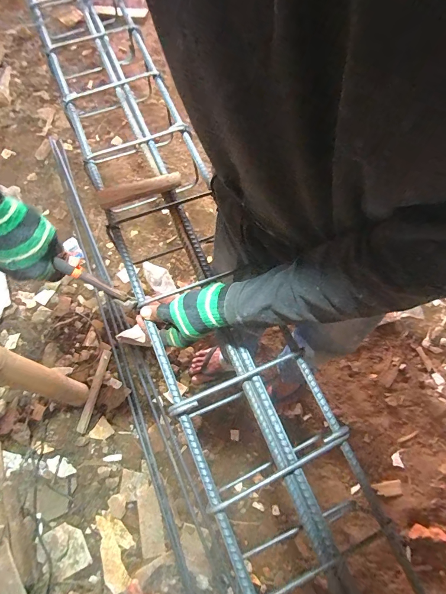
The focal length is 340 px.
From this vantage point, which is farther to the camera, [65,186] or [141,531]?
[65,186]

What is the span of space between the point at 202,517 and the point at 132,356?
0.59 m

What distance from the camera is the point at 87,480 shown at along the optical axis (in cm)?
110.9

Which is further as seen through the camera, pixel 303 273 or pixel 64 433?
pixel 64 433

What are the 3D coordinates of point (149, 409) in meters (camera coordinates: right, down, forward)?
(-0.261, 0.400, 1.184)

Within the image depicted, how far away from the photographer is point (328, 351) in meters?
0.74

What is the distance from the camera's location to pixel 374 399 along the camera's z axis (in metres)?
1.20

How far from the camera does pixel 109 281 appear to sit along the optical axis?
52.46 inches

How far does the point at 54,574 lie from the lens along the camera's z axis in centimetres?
101.3

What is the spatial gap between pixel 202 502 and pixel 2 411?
2.563ft

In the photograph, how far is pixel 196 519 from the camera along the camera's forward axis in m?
1.08

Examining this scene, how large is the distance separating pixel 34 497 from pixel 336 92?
1.35 m

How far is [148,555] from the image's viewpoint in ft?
3.39

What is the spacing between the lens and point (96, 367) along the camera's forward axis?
48.10 inches

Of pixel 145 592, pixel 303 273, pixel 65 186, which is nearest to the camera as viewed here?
pixel 303 273

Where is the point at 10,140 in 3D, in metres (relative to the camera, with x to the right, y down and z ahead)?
(-1.003, -0.736, 1.569)

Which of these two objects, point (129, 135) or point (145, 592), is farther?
point (129, 135)

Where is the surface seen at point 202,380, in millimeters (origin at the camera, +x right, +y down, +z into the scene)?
(-75, 299, 1190)

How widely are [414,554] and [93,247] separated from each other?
158.0cm

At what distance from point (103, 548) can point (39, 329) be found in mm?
786

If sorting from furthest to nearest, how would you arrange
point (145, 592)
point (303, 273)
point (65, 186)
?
point (65, 186) → point (145, 592) → point (303, 273)

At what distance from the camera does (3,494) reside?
1.06 metres

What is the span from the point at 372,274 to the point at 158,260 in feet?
3.66
